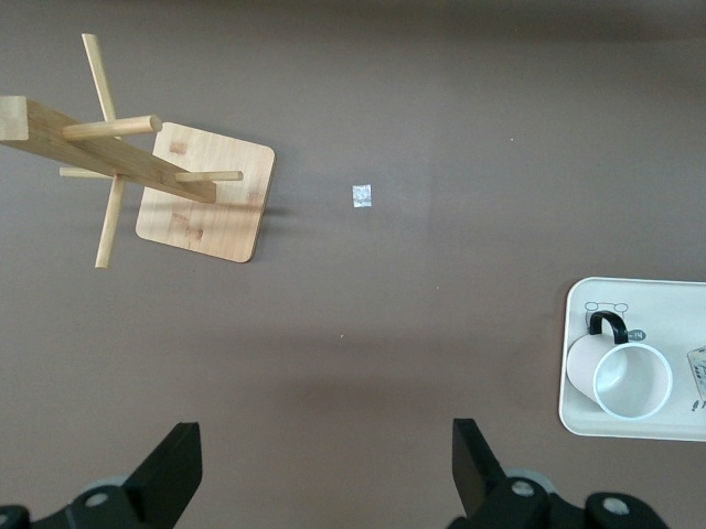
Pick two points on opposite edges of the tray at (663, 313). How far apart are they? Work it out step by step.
True span ≈ 21.6 cm
Edges: (631, 436), (639, 280)
Span in pixels = sqrt((639 - 631)^2 + (436 - 280)^2) = 156 px
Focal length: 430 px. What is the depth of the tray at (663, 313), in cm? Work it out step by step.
Depth = focal length * true span / span in pixels = 430 * 21.6 / 156 = 59.5 cm
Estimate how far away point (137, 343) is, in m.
0.59
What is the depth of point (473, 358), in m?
0.59
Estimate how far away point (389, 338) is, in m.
0.58
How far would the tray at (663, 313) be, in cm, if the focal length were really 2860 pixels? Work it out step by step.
Depth = focal length * true span / span in pixels = 2860 * 21.6 / 156 = 396.0 cm
